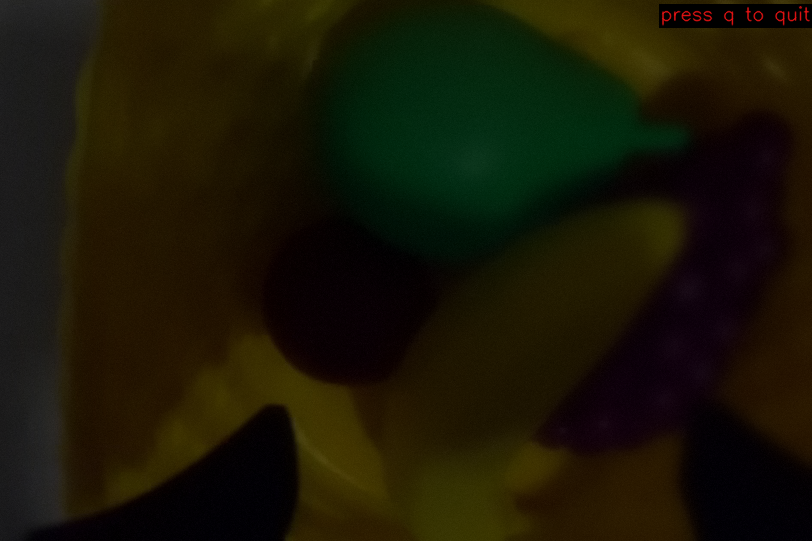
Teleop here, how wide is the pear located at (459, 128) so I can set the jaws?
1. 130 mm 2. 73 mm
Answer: 2
